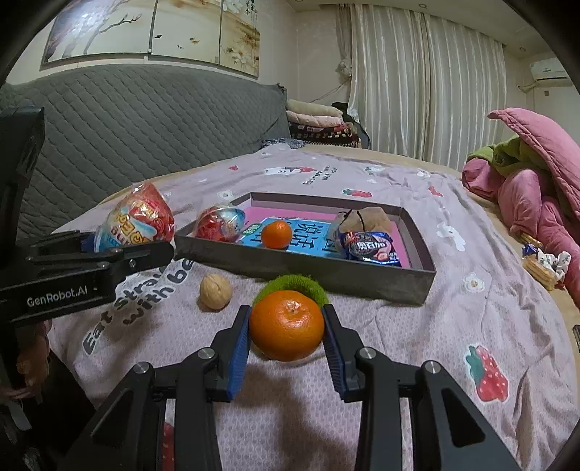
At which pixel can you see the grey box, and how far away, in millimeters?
(416, 286), 184 millimeters

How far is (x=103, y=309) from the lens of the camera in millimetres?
177

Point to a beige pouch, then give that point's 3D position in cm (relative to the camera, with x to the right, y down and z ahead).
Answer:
(362, 217), at (9.5, -4.7, 27.2)

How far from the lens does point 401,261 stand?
0.252 meters

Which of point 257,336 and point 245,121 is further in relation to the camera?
point 245,121

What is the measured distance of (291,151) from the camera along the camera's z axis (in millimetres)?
1082

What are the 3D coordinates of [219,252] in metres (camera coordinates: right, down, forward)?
(-0.075, -0.001, 0.237)

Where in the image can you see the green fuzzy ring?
(290, 284)

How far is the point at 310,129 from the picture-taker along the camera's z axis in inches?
70.35

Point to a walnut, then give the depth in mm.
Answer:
(215, 291), 195 mm

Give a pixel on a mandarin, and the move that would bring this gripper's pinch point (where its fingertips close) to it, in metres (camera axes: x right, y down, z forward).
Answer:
(286, 324), offset (-0.002, -0.006, -0.035)

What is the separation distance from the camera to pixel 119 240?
11.8 cm

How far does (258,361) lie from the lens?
15.1 cm

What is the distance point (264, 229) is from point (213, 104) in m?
1.091

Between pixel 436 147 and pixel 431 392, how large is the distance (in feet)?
9.698

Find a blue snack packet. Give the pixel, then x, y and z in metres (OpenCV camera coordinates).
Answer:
(369, 249), at (0.084, -0.004, 0.220)

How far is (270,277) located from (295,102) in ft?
6.723

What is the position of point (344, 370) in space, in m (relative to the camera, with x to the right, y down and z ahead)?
(0.019, 0.040, 0.067)

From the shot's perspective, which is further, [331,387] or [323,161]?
[323,161]

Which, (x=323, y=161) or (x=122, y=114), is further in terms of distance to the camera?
(x=323, y=161)

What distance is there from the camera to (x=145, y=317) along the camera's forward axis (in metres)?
0.179

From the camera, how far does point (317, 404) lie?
12.0cm

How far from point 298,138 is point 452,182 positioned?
5.098ft
